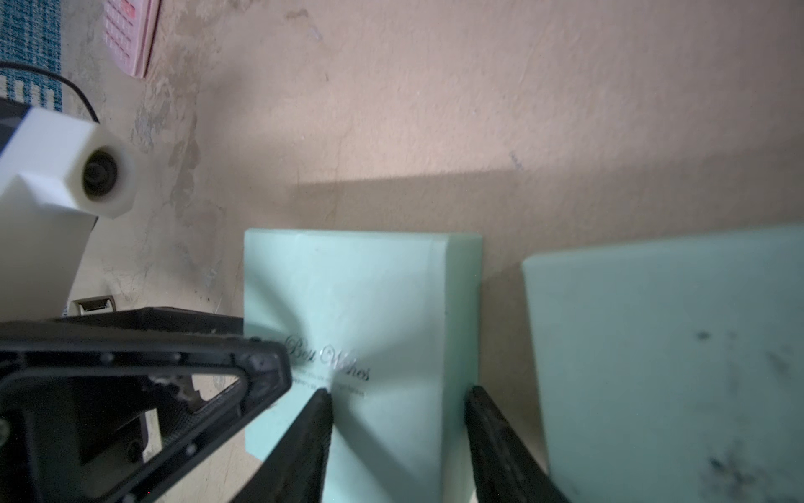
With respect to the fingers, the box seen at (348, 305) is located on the left.
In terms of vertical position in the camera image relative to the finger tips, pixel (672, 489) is further down.
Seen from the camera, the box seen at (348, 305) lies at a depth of 9 cm.
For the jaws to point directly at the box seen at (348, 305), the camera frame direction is up.
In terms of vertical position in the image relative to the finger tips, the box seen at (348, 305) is further up.
